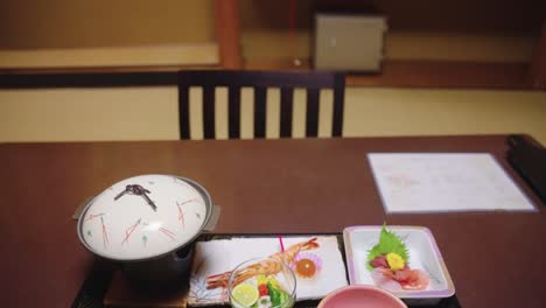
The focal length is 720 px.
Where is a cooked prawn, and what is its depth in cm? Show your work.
Pixel: (261, 265)
Opposite edges: (207, 287), (317, 243)
Size in the image = √((317 − 207)² + (287 − 243)²) = 118 px
Physical size ≈ 15.0 cm
Depth = focal length × physical size / size in the image = 720 × 15.0 / 118 = 91.5 cm
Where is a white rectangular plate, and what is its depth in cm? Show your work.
Pixel: (417, 258)
Opposite edges: (343, 239), (450, 278)
Size in the image = √((450 − 343)² + (278 − 239)²) = 114 px
Physical size ≈ 15.5 cm
Depth = focal length × physical size / size in the image = 720 × 15.5 / 114 = 97.9 cm
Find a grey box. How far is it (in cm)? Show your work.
Pixel: (349, 42)
Opposite edges: (315, 43), (383, 41)
Size in the image = √((383 − 315)² + (43 − 41)²) = 68 px
Physical size ≈ 25.8 cm
Depth = focal length × physical size / size in the image = 720 × 25.8 / 68 = 273.2 cm
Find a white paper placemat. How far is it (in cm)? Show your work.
Pixel: (445, 183)
Opposite edges: (373, 175), (532, 204)
Size in the image = √((532 − 373)² + (204 − 175)²) = 162 px
Physical size ≈ 25.7 cm
Depth = focal length × physical size / size in the image = 720 × 25.7 / 162 = 114.2 cm
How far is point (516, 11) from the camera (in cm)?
296.4
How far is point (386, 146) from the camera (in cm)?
126.6
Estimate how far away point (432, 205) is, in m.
1.090
